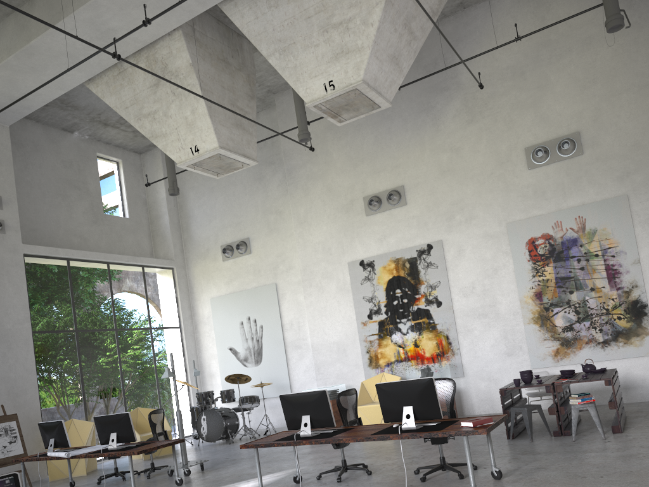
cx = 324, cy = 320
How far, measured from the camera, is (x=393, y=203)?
12.6 meters

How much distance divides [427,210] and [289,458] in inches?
244

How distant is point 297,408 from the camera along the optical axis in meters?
6.98

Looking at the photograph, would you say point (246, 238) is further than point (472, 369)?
Yes

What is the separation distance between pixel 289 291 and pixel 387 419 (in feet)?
28.5

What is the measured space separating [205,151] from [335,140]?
4054 millimetres

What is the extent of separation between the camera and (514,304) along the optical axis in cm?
1145

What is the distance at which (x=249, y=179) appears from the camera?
15374 mm

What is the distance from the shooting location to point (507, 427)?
8.68 metres

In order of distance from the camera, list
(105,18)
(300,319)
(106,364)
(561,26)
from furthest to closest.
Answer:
1. (106,364)
2. (300,319)
3. (561,26)
4. (105,18)

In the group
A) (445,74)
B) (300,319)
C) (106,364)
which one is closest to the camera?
(445,74)

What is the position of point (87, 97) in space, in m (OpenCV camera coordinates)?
(-5.59, -5.28, 13.16)

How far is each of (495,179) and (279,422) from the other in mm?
8164

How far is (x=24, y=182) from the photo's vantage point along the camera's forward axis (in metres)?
13.4

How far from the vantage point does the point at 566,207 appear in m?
10.9

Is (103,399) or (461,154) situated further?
(103,399)

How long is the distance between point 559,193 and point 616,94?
2.01 m

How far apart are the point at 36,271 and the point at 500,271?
27.4 metres

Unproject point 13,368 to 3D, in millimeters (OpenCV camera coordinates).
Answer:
(-6511, 1000, 11659)

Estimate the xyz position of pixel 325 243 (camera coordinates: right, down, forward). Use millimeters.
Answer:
(23, -1894, 13674)

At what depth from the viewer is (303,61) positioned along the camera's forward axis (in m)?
9.26

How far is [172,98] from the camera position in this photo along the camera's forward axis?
34.4 ft
